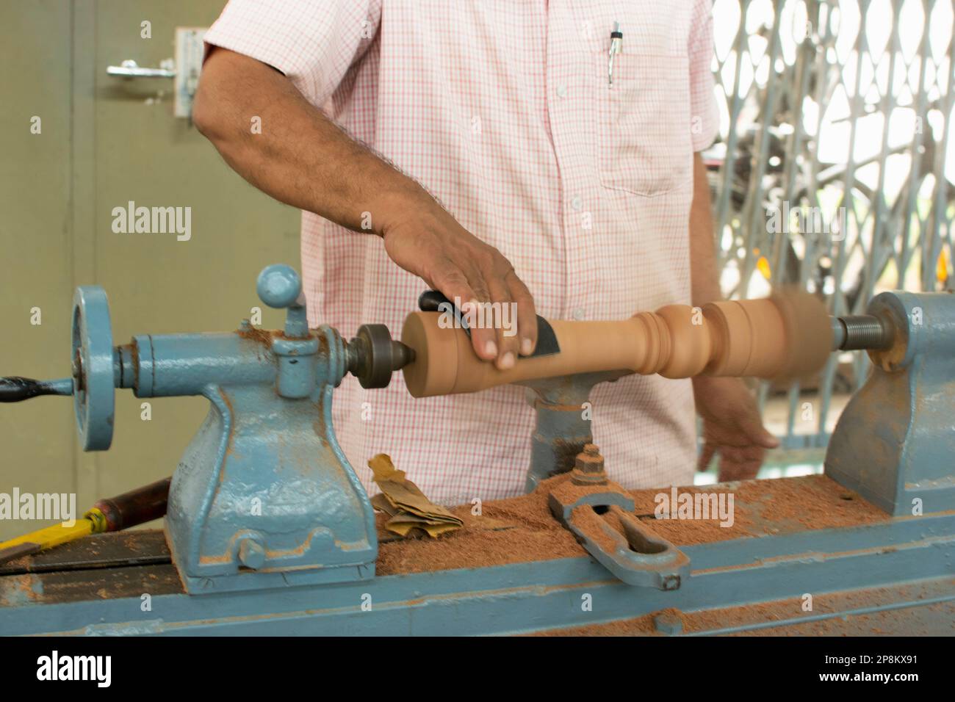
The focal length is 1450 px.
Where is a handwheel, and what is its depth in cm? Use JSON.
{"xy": [92, 368], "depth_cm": 107.7}
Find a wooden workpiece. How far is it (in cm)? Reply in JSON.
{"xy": [638, 345], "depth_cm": 127.6}
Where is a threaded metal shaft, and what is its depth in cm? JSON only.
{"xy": [860, 333], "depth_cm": 133.5}
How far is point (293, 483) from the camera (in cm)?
113.0
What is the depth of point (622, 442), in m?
1.565
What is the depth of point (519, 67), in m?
1.483
